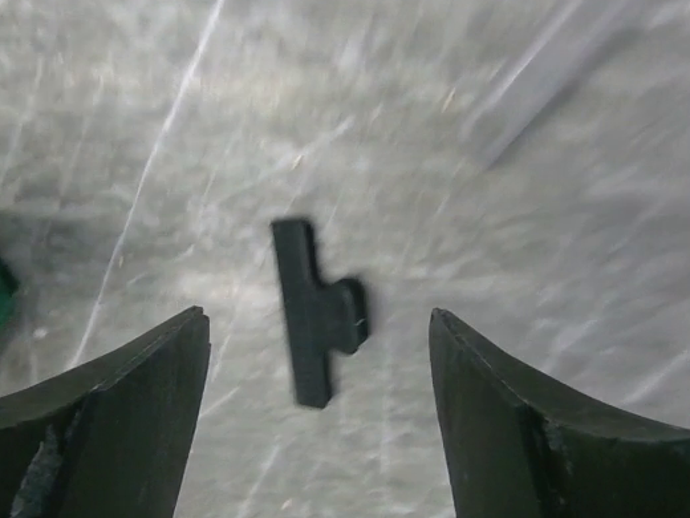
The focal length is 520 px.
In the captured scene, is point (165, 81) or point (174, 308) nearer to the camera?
point (165, 81)

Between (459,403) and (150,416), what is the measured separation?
0.063 metres

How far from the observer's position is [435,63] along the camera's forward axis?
24.4 cm

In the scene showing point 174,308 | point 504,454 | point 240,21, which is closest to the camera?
point 504,454

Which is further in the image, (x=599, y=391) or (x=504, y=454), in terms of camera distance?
(x=599, y=391)

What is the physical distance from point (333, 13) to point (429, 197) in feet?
0.323

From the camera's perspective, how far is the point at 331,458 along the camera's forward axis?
289mm

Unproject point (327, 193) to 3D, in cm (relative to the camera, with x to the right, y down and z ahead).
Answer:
(-0.9, -3.3, 26.2)

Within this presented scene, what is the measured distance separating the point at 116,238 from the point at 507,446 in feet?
0.828

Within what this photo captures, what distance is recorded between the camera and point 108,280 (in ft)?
0.935

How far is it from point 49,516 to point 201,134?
221 millimetres

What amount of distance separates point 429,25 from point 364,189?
0.268ft

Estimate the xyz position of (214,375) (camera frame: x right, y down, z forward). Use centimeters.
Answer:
(-7.2, 6.4, 28.8)

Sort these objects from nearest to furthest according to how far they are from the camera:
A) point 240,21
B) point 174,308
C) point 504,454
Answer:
1. point 504,454
2. point 240,21
3. point 174,308

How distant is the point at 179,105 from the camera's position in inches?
10.31

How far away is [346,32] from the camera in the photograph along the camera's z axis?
24.6cm

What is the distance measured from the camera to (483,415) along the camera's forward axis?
92 millimetres

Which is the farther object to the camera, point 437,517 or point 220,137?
point 437,517

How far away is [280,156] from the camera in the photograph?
261 mm

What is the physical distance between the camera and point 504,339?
0.265 metres

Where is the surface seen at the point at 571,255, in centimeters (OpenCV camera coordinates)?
(11.0, -0.2, 25.4)

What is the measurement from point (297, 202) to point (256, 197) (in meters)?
0.022

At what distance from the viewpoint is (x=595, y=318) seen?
0.258m
